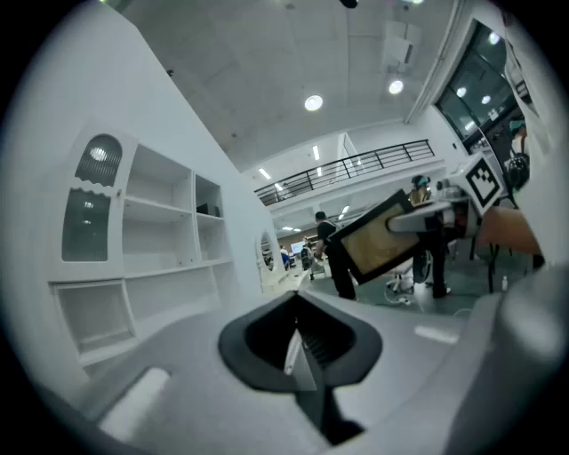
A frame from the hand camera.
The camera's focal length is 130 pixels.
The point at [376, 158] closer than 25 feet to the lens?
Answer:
Yes.
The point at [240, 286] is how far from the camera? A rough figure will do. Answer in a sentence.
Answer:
The depth of the point at [240, 286] is 3 feet.
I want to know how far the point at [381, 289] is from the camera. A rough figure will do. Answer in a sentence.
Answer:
The picture puts the point at [381, 289] at a depth of 8 feet.
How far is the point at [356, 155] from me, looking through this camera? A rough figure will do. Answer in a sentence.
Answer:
The point at [356, 155] has a depth from the camera of 14 feet.
